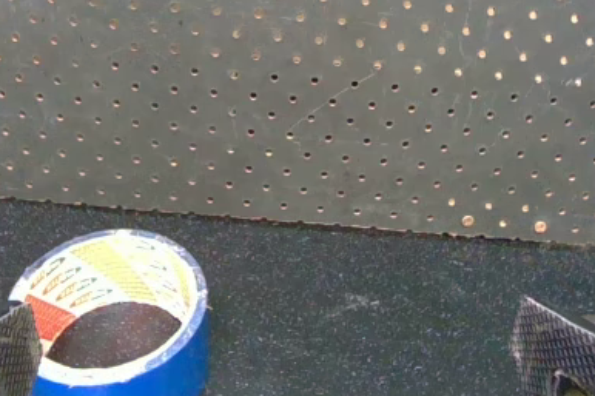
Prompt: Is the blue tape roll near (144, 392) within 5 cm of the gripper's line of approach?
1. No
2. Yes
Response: 1

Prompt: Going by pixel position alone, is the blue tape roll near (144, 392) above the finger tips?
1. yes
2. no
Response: 2

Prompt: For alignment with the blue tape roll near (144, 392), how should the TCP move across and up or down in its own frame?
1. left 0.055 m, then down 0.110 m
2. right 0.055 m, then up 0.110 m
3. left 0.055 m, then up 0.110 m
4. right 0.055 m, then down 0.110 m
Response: 1

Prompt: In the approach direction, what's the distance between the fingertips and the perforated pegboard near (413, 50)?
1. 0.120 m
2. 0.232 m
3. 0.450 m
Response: 2

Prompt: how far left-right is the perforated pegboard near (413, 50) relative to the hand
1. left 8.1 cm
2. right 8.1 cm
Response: 2

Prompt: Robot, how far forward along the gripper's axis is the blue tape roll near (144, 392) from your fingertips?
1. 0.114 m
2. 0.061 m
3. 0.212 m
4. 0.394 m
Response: 2

